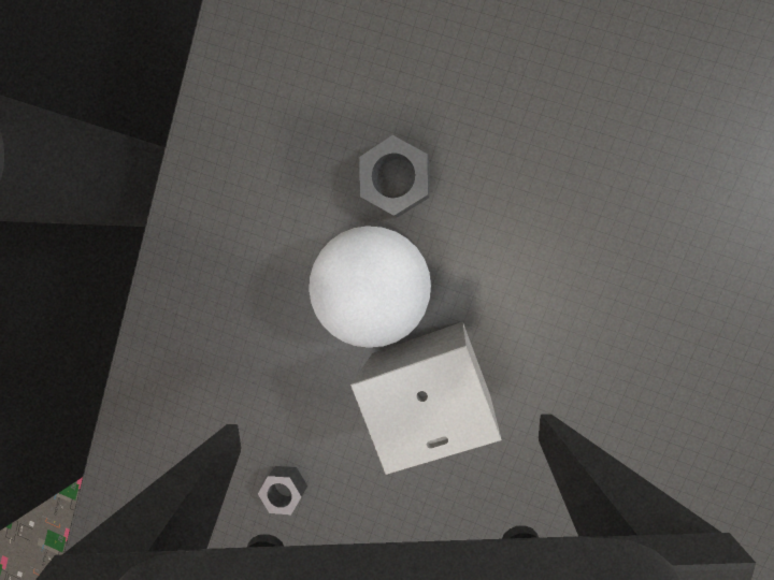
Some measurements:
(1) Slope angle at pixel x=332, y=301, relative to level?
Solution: Around 25 degrees
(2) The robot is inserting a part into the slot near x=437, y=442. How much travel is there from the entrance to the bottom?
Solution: Around 0.5 cm
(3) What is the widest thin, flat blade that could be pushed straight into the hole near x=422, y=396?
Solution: Around 0.6 cm
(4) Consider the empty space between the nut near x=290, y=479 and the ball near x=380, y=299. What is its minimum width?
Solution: Around 10.7 cm
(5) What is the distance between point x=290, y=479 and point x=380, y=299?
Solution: Around 15.1 cm
